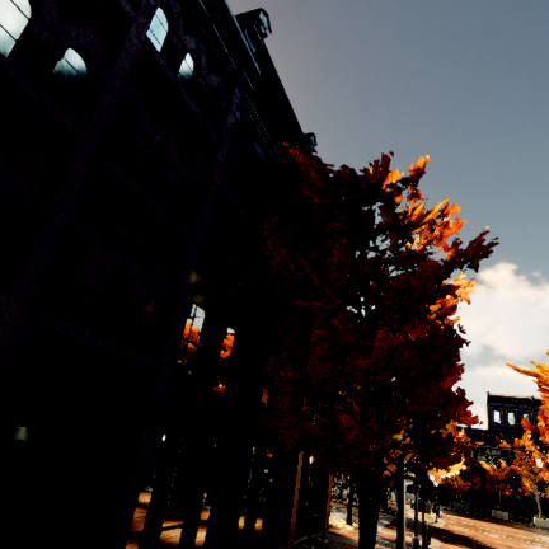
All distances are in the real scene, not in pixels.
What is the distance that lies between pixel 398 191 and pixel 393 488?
41190 millimetres

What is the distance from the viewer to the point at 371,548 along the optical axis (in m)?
8.73

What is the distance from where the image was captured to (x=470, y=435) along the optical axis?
51.4 metres

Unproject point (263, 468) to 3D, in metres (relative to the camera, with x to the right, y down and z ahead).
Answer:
(-0.32, 6.13, 13.09)

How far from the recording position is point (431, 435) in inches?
345

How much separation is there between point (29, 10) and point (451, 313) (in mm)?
17160

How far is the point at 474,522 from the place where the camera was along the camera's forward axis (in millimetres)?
34915

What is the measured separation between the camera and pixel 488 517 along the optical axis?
41.2 meters

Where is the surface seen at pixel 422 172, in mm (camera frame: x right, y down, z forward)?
(4082, -2824, 11049)

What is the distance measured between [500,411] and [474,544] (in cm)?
3392

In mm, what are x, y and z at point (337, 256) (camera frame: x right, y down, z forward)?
(1436, -430, 9164)

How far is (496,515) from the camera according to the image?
41.3 metres

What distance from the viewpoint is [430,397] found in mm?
8496

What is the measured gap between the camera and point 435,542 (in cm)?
2187

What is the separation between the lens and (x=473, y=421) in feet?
49.1
